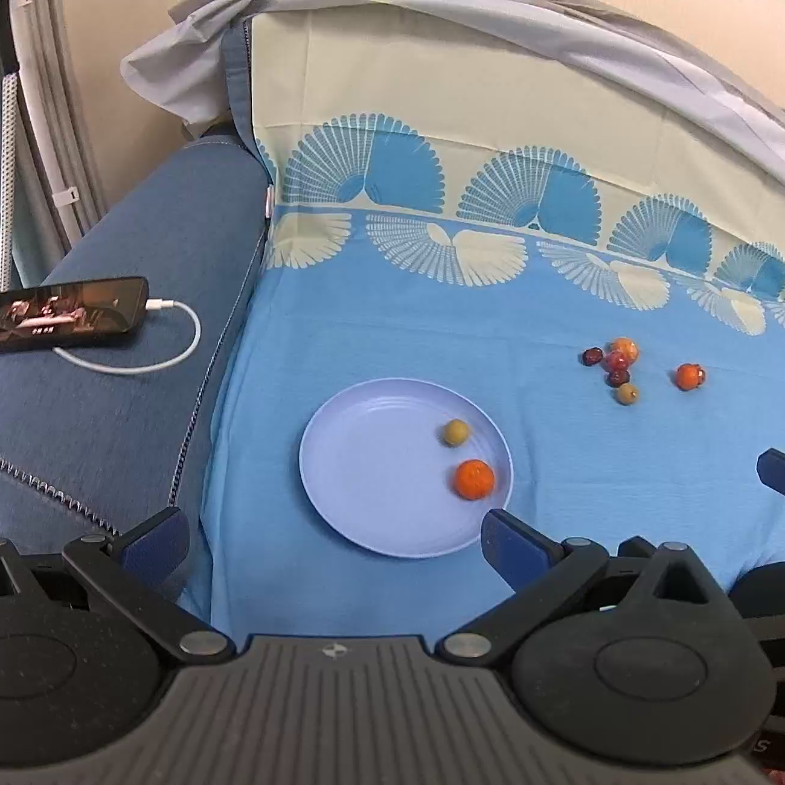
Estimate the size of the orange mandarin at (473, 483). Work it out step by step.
Physical span: about 3.7 cm
Opposite edges: (473, 459), (473, 500)
Apparent span = 500 - 459 = 41 px
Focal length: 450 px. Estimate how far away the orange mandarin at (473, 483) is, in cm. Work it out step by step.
Distance from the camera = focal length * physical span / apparent span = 450 * 3.7 / 41 = 40.6 cm
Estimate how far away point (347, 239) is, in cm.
69.6
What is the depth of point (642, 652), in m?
0.05
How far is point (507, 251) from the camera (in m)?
0.68
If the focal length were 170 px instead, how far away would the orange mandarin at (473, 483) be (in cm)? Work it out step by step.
Distance from the camera = focal length * physical span / apparent span = 170 * 3.7 / 41 = 15.3 cm
